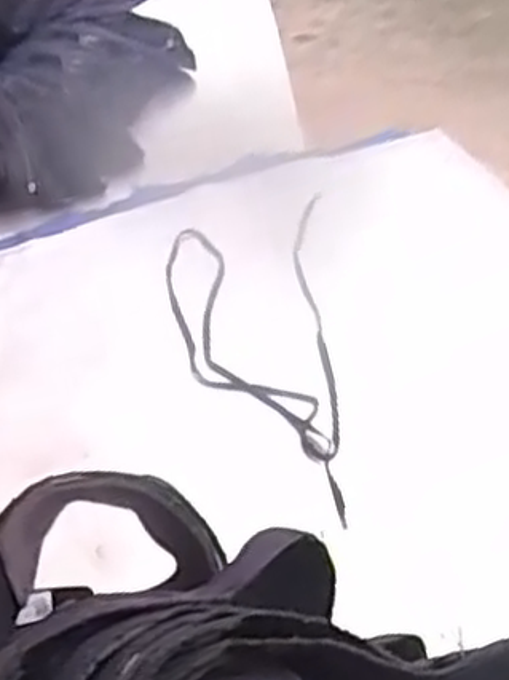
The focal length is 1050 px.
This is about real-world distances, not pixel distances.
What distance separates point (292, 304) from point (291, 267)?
0.230 ft

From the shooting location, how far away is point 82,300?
4.046 ft

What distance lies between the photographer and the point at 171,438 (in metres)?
1.075

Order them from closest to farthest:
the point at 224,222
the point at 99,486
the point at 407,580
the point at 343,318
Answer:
the point at 99,486 → the point at 407,580 → the point at 343,318 → the point at 224,222

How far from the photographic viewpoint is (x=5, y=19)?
134.7 cm

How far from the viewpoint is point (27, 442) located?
1073 millimetres

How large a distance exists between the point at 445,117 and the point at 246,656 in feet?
3.577

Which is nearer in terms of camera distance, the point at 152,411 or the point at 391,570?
the point at 391,570

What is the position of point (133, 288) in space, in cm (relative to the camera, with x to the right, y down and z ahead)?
(-14.0, -5.9, 123.5)

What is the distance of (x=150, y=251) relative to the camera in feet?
4.217

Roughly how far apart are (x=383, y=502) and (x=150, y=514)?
34.4cm

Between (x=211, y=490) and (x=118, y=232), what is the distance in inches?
17.83

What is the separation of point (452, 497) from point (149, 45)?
0.861 meters

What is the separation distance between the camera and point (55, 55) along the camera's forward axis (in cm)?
139.0

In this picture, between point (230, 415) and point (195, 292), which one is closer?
point (230, 415)

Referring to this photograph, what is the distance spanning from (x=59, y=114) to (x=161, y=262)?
0.850 ft

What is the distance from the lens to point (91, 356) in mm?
1169

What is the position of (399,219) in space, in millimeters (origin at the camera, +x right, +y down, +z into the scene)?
(181, -149, 1303)

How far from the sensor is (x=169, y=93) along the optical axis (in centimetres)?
151.5

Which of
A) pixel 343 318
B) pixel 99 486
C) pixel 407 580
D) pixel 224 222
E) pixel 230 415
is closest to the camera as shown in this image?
pixel 99 486

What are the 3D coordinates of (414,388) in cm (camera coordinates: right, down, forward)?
(16.8, 5.1, 109.3)

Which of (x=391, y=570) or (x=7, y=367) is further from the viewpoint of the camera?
(x=7, y=367)

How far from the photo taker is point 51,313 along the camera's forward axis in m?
1.225
